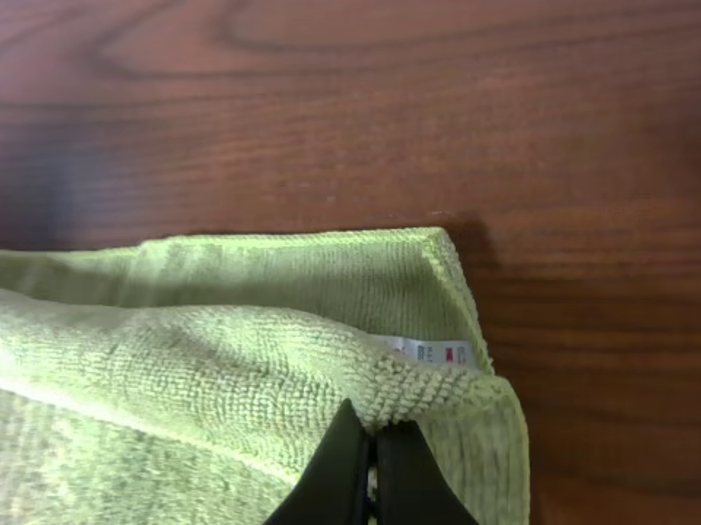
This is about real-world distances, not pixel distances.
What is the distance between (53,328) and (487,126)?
0.567 ft

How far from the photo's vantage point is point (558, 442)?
129mm

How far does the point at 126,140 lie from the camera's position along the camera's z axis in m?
0.238

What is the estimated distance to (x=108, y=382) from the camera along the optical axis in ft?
0.502

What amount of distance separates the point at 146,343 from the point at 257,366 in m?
0.043

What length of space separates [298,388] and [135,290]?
108 millimetres

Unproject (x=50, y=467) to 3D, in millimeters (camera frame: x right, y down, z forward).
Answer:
(-110, 76, 178)

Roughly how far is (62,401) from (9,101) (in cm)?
21.0

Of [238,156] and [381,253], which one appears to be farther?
[238,156]

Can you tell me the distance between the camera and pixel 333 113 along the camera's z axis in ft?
0.653

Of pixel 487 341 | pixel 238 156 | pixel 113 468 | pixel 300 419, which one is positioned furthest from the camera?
pixel 238 156

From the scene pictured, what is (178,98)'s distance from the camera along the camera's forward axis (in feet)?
0.775

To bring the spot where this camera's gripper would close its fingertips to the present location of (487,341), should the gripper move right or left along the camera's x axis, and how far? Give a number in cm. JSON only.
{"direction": "right", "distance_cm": 3.9}

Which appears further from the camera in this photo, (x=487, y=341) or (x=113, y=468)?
(x=113, y=468)

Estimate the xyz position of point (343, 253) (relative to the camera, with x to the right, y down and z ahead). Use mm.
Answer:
(-2, -3, 169)

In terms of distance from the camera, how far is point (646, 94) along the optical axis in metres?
0.156

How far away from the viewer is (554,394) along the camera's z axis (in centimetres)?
13.4

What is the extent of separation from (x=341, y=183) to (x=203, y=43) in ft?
0.410

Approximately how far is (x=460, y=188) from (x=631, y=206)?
55 millimetres

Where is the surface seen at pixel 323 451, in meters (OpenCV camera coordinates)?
(-0.004, 0.028, 0.070)

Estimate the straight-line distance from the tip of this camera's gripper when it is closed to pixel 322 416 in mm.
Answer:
27

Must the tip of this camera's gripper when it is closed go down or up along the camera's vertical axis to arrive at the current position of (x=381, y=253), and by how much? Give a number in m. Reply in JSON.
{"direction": "up", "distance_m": 0.038}

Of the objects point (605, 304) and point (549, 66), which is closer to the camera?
point (605, 304)

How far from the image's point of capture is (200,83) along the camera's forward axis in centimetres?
23.4

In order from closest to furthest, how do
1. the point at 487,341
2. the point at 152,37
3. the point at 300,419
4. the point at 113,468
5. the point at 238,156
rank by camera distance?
the point at 300,419 < the point at 487,341 < the point at 113,468 < the point at 238,156 < the point at 152,37

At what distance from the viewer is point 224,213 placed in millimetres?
199

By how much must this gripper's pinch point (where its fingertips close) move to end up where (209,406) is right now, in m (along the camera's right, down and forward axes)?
(-0.044, 0.006, 0.041)
